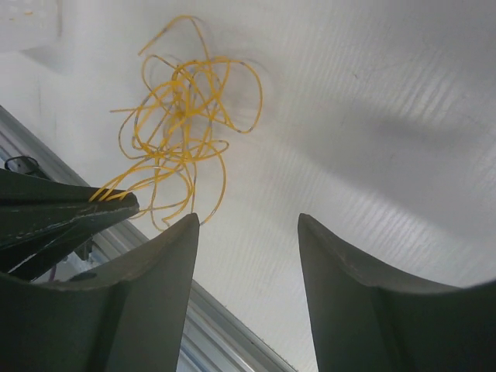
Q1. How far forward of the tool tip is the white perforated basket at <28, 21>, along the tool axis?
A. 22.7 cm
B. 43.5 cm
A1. A.

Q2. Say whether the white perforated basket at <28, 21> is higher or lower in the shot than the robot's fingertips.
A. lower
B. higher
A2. B.

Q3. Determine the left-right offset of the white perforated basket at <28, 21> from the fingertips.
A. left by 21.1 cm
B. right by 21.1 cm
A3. A.

